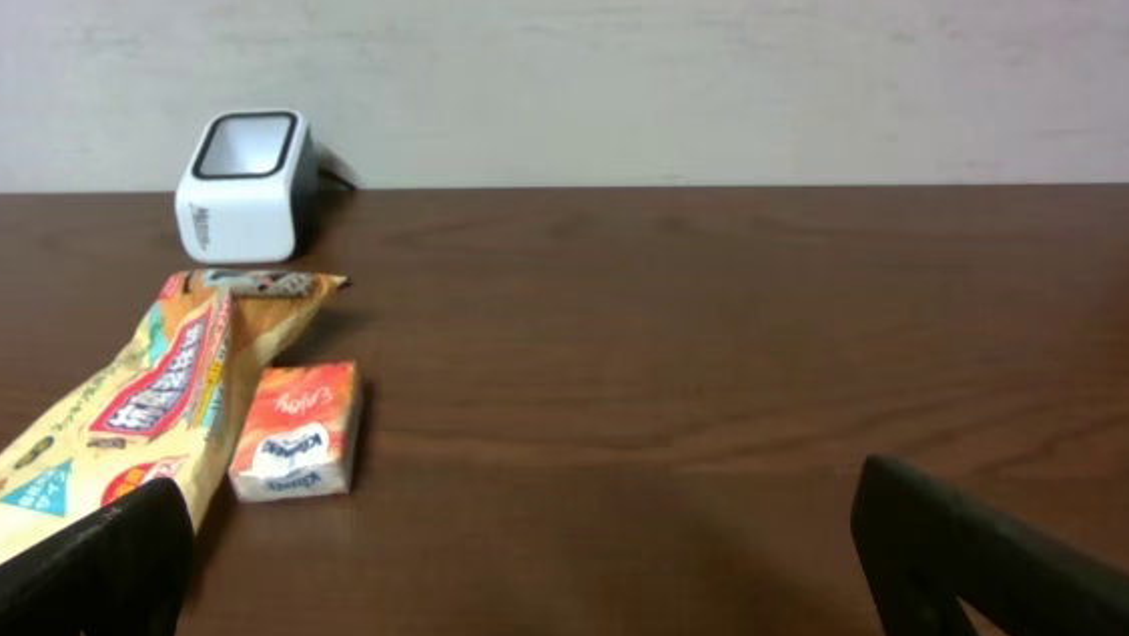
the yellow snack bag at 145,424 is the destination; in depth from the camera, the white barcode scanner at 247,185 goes closer
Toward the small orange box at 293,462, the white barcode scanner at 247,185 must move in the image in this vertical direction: down.
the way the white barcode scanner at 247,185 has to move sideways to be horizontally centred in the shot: right.
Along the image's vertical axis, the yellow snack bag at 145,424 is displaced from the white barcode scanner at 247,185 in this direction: down.
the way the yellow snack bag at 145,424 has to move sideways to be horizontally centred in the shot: right.
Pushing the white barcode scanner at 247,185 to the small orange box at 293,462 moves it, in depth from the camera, closer
